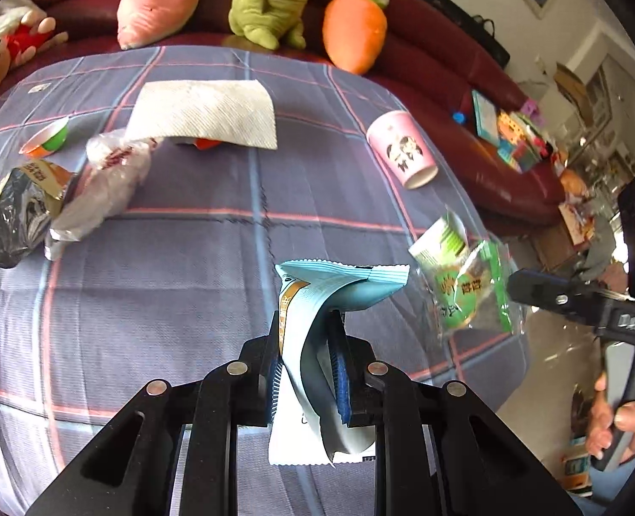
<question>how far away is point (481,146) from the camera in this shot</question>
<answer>867 mm</answer>
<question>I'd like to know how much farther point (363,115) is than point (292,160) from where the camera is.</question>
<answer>127 mm</answer>
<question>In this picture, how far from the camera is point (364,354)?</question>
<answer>90 mm</answer>
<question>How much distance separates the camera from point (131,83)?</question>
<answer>232 mm</answer>
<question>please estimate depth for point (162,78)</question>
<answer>258 mm</answer>
